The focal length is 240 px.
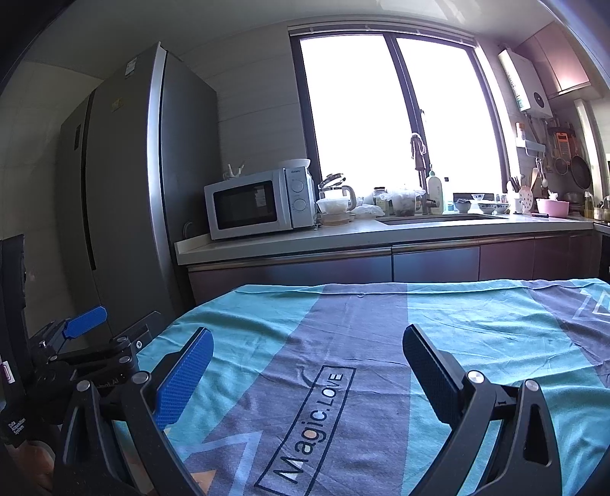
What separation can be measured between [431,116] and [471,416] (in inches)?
65.26

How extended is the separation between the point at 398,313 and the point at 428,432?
222 mm

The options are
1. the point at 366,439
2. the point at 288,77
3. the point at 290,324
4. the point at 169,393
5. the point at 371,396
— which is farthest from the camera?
the point at 288,77

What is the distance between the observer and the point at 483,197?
108.6 centimetres

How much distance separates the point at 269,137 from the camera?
3.817 feet

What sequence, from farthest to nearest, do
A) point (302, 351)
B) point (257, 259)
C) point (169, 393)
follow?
point (257, 259) > point (302, 351) > point (169, 393)

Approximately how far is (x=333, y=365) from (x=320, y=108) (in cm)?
143.1

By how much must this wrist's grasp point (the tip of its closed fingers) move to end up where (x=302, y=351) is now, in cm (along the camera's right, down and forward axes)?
(-0.6, 7.5, 15.8)

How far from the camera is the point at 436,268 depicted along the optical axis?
2.220 feet

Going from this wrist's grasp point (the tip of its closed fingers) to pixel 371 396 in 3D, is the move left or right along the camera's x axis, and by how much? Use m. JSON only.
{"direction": "right", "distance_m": 0.062}

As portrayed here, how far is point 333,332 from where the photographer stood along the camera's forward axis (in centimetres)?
32.4

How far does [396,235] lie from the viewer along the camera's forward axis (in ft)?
2.21

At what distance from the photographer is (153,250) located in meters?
0.68

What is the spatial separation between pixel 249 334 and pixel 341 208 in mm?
759

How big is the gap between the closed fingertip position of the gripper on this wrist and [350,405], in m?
0.12

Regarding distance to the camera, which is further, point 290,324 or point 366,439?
point 290,324

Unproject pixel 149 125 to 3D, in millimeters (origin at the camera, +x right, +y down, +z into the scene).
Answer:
(-565, -501, 594)

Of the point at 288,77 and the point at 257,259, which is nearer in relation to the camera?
the point at 257,259

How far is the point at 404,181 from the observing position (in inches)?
49.25

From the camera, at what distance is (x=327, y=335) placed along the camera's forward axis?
31.8 cm

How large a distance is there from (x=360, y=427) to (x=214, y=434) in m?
0.13

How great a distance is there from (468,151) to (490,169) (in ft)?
0.71

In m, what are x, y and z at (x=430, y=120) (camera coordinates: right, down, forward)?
(0.797, -0.921, 1.139)

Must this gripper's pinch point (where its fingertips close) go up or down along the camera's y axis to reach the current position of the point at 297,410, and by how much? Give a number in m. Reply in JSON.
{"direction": "down", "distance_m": 0.100}

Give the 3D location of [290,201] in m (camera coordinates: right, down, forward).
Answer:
(-0.060, -0.243, 0.882)

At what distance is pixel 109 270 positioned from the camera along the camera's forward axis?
2.418 ft

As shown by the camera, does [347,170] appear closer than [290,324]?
No
